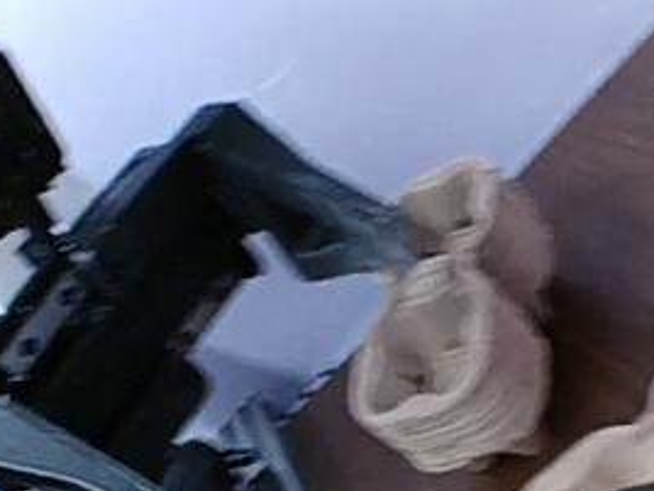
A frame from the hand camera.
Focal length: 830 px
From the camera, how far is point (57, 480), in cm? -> 19.7 cm
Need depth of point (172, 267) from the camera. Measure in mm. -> 268 mm
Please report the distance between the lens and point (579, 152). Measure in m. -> 0.710 m
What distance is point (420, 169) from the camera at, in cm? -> 80.2 cm
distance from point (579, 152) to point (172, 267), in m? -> 0.527 m
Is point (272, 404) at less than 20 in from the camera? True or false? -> False
